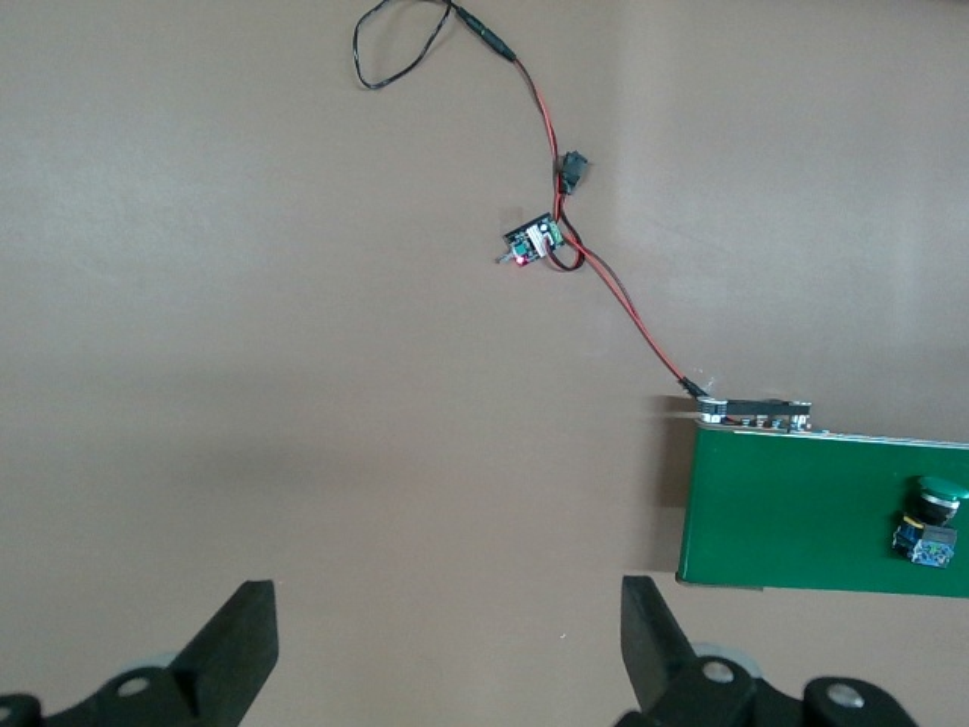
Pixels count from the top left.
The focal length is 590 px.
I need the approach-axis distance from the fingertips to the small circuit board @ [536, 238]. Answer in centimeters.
Around 41.4 centimeters forward.
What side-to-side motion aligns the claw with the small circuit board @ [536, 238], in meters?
0.055 meters right.
